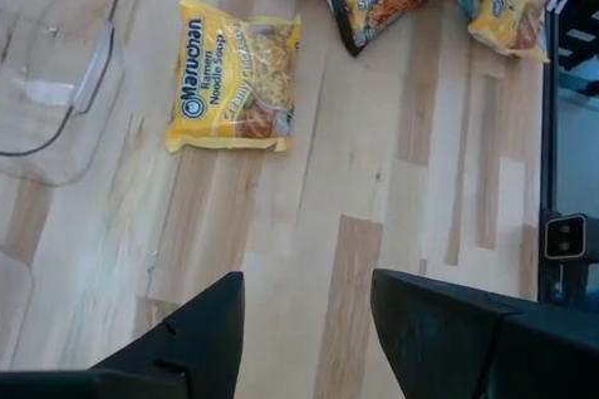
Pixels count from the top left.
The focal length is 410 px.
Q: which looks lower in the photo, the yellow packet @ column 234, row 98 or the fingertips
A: the fingertips
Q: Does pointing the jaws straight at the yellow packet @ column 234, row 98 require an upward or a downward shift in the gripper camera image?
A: up
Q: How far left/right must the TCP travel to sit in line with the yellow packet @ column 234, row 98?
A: 1.7 inches left
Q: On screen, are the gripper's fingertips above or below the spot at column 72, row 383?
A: above
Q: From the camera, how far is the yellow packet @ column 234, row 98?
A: around 14.7 inches
